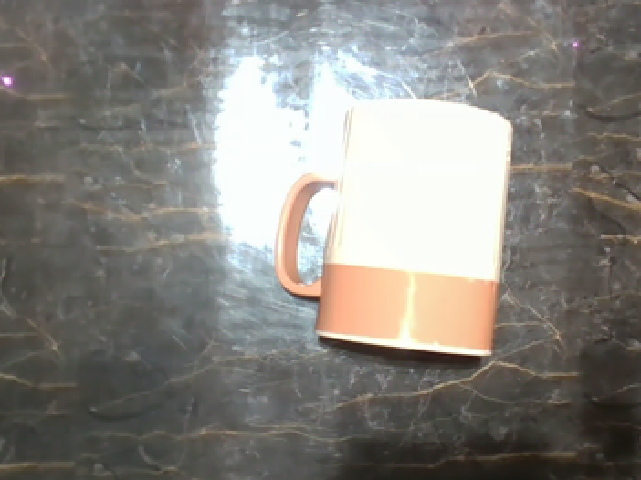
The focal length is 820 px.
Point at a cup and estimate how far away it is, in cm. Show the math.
Location: (408, 229)
Endpoints: (379, 346), (405, 99)
Size in pixels = sqrt((405 - 379)**2 + (346 - 99)**2) = 248 px
Real size ~ 10.6 cm
Depth = focal length * real size / size in pixels = 820 * 10.6 / 248 = 35.0 cm
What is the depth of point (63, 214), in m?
0.423
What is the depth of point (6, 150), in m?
0.423
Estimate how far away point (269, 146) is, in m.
0.422
